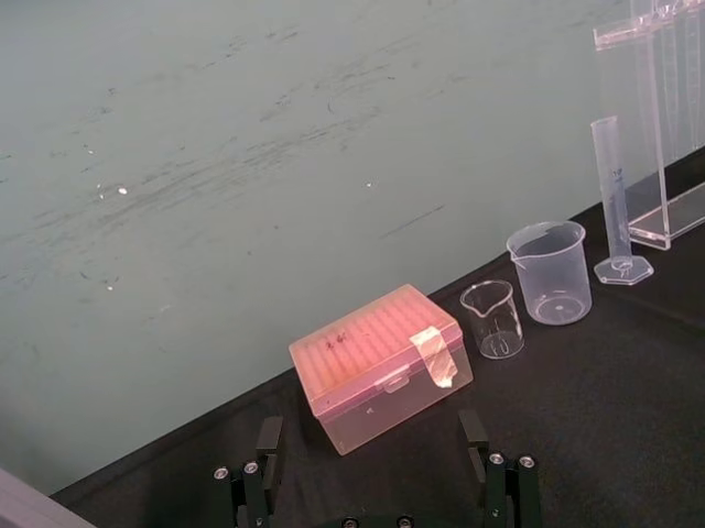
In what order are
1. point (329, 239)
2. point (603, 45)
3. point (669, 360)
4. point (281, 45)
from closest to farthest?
point (669, 360) → point (603, 45) → point (281, 45) → point (329, 239)

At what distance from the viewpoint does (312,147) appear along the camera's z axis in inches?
24.61

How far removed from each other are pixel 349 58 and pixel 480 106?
0.722 feet

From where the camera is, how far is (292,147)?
0.618m

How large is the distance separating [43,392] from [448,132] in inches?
28.23

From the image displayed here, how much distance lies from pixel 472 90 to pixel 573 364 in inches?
19.59

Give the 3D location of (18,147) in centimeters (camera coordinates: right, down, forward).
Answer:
(-41.6, -14.3, 53.3)

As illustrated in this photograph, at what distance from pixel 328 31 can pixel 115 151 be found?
323 mm

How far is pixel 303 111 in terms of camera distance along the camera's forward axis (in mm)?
607

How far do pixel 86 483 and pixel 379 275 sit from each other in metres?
0.464

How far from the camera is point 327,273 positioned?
69.1 centimetres

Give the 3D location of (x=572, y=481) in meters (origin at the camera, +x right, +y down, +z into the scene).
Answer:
(0.113, 0.114, 0.227)

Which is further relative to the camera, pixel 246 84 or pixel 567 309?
pixel 246 84

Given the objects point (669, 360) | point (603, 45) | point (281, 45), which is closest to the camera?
point (669, 360)

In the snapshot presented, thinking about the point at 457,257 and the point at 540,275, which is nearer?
the point at 540,275

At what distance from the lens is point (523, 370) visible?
320 millimetres

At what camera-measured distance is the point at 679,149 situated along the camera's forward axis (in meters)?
0.332

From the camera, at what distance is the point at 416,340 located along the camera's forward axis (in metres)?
0.317

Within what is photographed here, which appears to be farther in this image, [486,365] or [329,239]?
[329,239]

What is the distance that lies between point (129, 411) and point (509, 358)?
59.9 cm

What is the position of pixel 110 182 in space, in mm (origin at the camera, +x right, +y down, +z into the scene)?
(-322, -108, 569)

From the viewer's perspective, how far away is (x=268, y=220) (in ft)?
2.094

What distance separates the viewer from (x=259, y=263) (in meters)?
0.655
